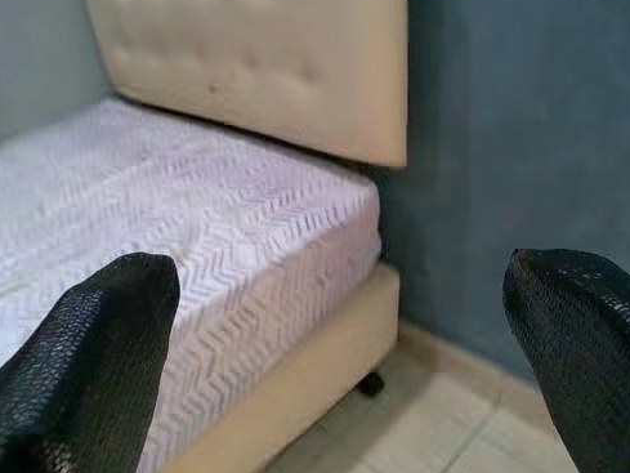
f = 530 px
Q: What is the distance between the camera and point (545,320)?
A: 8.7 cm.
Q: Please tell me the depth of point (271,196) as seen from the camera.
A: 86.1 cm.
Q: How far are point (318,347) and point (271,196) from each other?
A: 25.7 cm.
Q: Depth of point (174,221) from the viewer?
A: 82.8 cm.
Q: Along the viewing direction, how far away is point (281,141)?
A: 104.7 cm.
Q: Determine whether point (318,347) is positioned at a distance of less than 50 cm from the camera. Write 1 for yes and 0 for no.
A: 0
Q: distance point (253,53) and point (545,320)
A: 92.1 cm.
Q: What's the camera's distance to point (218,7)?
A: 94.4 cm.
